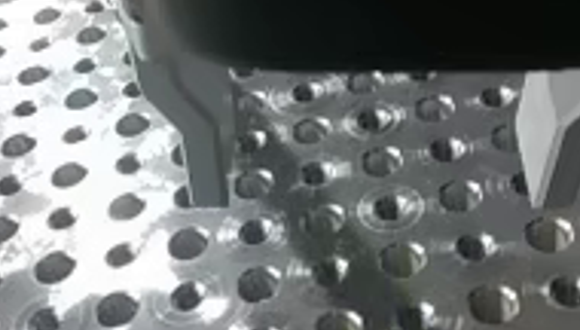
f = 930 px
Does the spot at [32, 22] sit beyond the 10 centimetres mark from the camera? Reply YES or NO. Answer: YES
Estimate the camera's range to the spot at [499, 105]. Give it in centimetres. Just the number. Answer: 20.8
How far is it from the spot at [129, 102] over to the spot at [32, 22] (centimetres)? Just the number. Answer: 5.5
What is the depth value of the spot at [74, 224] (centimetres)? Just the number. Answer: 20.3
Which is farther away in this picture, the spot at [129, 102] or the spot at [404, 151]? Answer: spot at [129, 102]
